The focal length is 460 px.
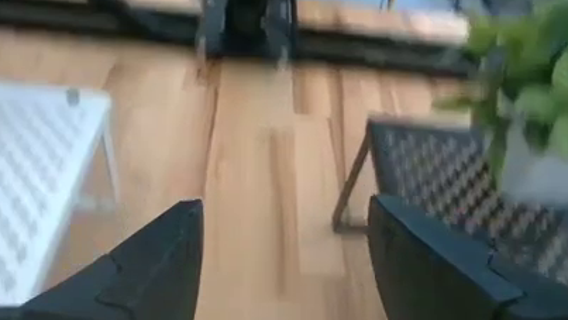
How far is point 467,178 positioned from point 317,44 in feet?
1.155

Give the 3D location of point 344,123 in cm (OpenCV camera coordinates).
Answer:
(7.1, -4.5, 55.4)

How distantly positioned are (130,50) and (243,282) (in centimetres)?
35.1

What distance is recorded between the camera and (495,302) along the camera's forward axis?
2.55 inches

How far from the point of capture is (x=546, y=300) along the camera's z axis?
6.4 centimetres

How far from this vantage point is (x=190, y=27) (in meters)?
0.601

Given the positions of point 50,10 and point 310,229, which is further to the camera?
point 50,10

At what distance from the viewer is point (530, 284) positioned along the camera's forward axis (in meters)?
0.069

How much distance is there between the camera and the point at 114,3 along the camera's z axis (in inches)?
21.51

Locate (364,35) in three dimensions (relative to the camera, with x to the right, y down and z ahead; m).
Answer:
(0.114, -0.179, 0.658)

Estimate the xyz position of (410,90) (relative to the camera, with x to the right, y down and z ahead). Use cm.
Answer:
(16.7, -9.3, 61.8)

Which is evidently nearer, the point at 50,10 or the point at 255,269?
the point at 255,269

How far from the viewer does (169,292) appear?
0.072 m

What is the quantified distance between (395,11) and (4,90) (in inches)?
23.77

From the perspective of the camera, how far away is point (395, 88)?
0.614m

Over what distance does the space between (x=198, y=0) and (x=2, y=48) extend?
0.915 ft

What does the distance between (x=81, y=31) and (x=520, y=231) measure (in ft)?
1.791

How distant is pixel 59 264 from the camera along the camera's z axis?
1.230 feet

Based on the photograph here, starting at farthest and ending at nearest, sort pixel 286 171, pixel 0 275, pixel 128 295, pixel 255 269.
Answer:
1. pixel 286 171
2. pixel 255 269
3. pixel 0 275
4. pixel 128 295

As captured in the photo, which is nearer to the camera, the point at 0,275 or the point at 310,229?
the point at 0,275

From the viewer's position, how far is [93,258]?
15.14 inches

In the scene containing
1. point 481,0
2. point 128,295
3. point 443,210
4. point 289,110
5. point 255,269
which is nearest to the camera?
point 128,295

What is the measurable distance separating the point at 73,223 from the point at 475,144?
1.136 feet
